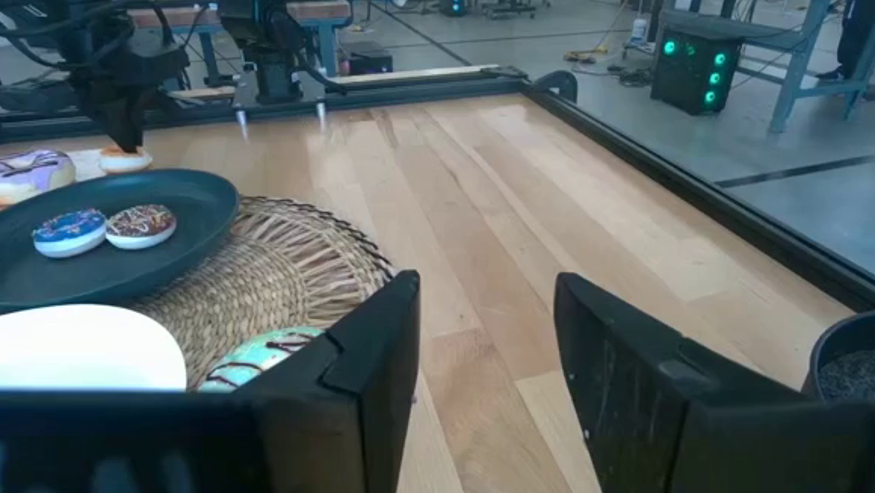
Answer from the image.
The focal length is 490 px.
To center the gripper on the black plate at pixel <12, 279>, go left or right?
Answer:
left
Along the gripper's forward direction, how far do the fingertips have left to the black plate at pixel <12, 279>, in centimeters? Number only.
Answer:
20.9
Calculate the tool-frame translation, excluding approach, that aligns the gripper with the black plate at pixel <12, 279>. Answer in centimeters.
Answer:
left: 31.0 / down: 9.9
